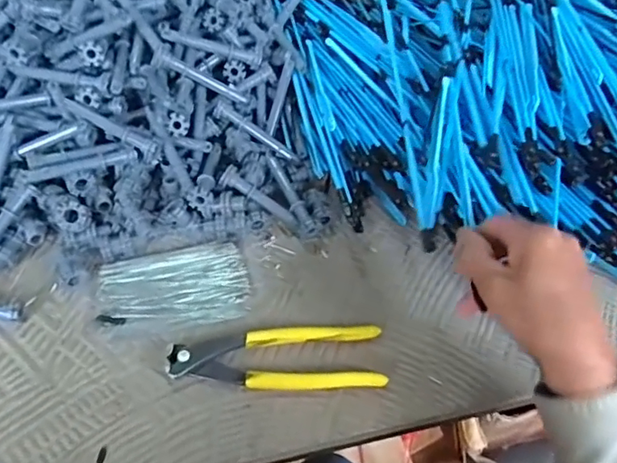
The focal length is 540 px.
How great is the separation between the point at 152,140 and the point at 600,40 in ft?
1.366

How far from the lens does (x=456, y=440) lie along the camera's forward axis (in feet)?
3.245

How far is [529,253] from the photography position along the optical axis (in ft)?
1.083

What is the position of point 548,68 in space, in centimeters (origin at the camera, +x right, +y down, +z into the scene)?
(21.4, -14.6, 48.4)

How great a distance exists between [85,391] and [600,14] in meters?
0.564

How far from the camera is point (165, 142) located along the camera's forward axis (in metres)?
0.496

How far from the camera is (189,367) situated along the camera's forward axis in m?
0.408

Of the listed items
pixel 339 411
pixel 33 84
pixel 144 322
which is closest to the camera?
pixel 339 411

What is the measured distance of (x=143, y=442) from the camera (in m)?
0.383

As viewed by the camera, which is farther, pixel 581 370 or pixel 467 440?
pixel 467 440

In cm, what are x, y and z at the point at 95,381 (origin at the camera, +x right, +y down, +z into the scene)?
(-16.3, 11.5, 41.4)

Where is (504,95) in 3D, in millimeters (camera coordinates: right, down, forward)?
(171, -118, 470)

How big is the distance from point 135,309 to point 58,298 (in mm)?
66

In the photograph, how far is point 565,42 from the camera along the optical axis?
0.491 meters

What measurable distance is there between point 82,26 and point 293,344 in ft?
1.112

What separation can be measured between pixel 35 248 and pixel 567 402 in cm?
43.6

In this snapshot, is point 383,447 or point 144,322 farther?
point 383,447

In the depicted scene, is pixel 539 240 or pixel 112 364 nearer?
pixel 539 240

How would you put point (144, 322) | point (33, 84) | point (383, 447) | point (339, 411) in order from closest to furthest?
point (339, 411) < point (144, 322) < point (33, 84) < point (383, 447)

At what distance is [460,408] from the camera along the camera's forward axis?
0.408 metres

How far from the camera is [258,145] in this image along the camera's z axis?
0.528m

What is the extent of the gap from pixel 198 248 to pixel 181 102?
13.4cm

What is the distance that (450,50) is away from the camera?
0.485 m
